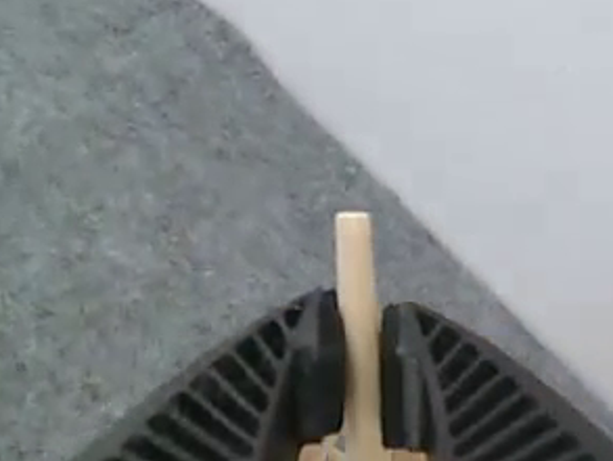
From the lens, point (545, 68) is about 342 millimeters away.
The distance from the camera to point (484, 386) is 108 millimeters.
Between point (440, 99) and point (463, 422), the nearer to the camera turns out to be point (463, 422).
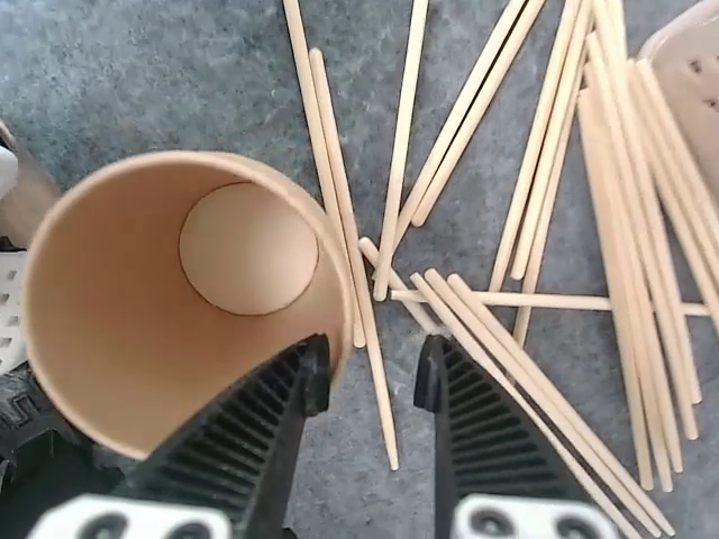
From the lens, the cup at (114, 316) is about 153 millimeters away.
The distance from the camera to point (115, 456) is 241 millimeters.
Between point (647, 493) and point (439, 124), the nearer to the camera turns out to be point (439, 124).
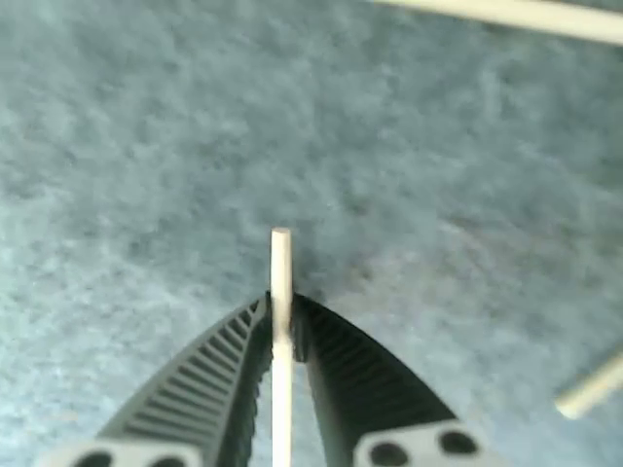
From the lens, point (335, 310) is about 130 millimeters away.
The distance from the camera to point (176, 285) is 123 millimeters.
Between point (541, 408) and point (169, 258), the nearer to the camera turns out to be point (169, 258).
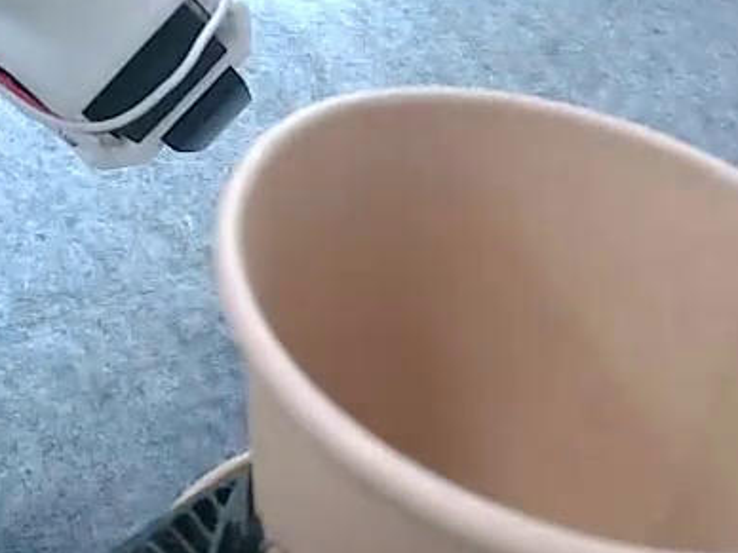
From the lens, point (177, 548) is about 104 millimeters away.
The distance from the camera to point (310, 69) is 383 millimeters.
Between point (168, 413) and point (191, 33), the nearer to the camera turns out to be point (191, 33).
